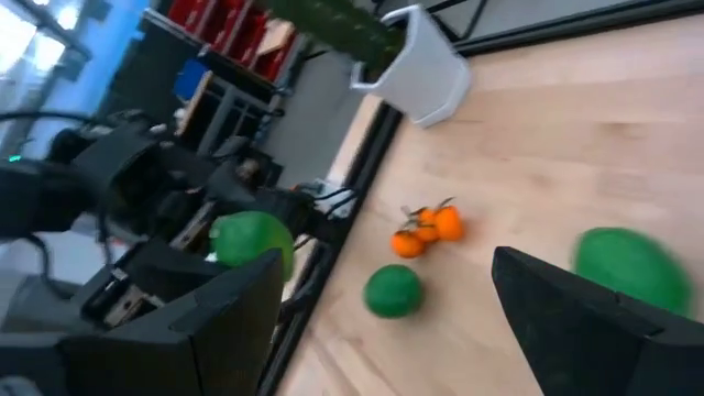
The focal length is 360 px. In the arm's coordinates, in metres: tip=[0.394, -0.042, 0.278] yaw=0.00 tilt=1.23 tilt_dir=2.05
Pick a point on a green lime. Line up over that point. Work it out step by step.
Green lime: at (394, 286)
Where the gripper would land: (695, 372)
Error right in the image: about -0.233 m
Error up in the image: about 0.125 m
Image right, in the arm's axes = (cos(yaw), sin(yaw)) = (cos(0.00), sin(0.00)) = (1.000, 0.000)
Image up, in the arm's axes = (-sin(yaw), cos(yaw)) = (0.000, 1.000)
Move = error right * image right + error up * image up = -0.233 * (1.000, 0.000) + 0.125 * (0.000, 1.000) = (-0.233, 0.125) m
New position = tip + move = (0.394, -0.042) + (-0.233, 0.125) = (0.161, 0.083) m
Distance to move = sqrt((-0.233)^2 + 0.125^2) = 0.264 m
Lined up already (within 0.02 m)? 0.264 >= 0.02, so no
